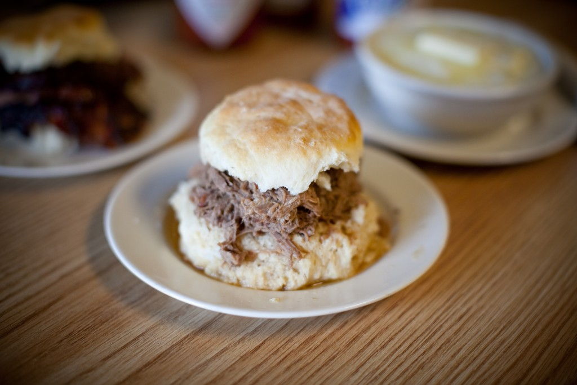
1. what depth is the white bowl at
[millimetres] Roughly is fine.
424 mm from the camera.
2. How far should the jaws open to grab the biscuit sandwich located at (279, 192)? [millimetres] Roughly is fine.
100 mm
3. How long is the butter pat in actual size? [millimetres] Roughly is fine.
It's 43 mm long.
